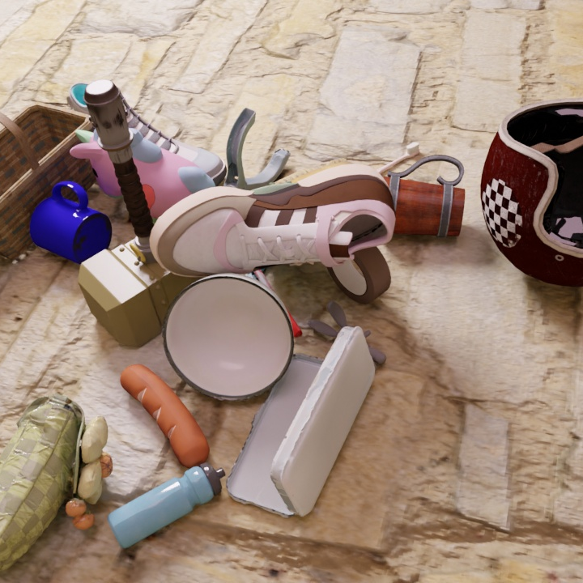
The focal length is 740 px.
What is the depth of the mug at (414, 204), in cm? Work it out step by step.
Opposite edges: (425, 156), (425, 235)
Actual span ≈ 10.9 cm
Apparent span = 235 - 156 = 79 px
Depth = focal length × actual span / apparent span = 740 × 10.9 / 79 = 102.1 cm
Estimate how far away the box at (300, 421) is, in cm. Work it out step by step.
Opposite edges: (348, 326), (262, 508)
Actual span ≈ 22.0 cm
Apparent span = √((348 - 262)² + (508 - 326)²) = 201 px
Depth = focal length × actual span / apparent span = 740 × 22.0 / 201 = 81.0 cm
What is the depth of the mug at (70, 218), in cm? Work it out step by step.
Opposite edges: (52, 188), (109, 245)
Actual span ≈ 11.4 cm
Apparent span = √((109 - 52)² + (245 - 188)²) = 81 px
Depth = focal length × actual span / apparent span = 740 × 11.4 / 81 = 104.1 cm
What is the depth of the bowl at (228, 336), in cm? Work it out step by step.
Opposite edges: (162, 336), (294, 336)
Actual span ≈ 15.7 cm
Apparent span = 294 - 162 = 132 px
Depth = focal length × actual span / apparent span = 740 × 15.7 / 132 = 88.0 cm
